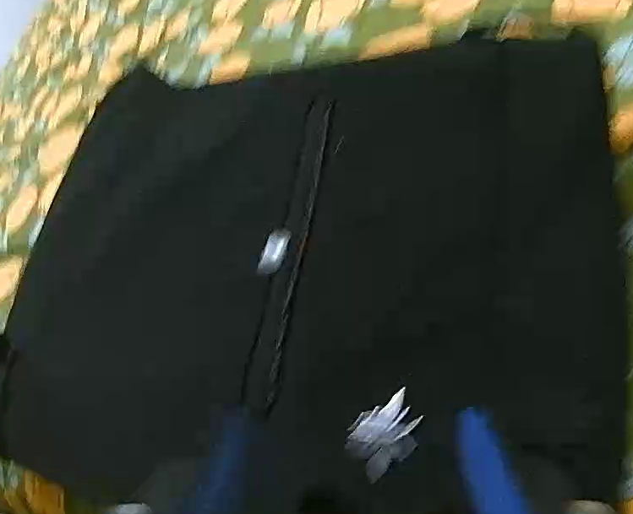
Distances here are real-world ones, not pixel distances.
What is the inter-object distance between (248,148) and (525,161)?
145 mm

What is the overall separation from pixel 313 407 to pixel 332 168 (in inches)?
4.42

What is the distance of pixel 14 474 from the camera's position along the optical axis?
287 mm

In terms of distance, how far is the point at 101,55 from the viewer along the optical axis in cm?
50.6

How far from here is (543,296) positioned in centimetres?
16.9

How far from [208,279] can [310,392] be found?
83mm

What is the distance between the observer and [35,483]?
0.899 feet

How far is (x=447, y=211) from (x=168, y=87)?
23.4 centimetres

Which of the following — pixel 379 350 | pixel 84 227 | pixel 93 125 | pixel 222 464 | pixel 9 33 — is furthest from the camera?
pixel 9 33

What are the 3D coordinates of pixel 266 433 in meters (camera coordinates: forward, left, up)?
(0.190, 0.020, -0.067)

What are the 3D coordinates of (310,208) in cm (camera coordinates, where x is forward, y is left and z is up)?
(23.5, 0.3, 2.2)

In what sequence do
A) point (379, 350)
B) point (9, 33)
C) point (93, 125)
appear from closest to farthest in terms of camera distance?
point (379, 350)
point (93, 125)
point (9, 33)

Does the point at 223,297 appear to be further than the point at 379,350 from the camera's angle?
Yes

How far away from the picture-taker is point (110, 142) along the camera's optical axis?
344mm

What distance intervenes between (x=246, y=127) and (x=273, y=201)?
0.059 meters

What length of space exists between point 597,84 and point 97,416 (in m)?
0.280

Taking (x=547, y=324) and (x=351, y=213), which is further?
(x=351, y=213)

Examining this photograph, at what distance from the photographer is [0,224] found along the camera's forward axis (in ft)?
1.370

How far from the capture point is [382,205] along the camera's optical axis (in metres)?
0.220

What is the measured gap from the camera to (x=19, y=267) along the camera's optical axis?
1.167 feet

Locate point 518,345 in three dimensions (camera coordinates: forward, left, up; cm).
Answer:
(16.5, -6.8, -3.0)

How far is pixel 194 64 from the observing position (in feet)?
1.282

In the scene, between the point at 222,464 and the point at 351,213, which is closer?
the point at 222,464
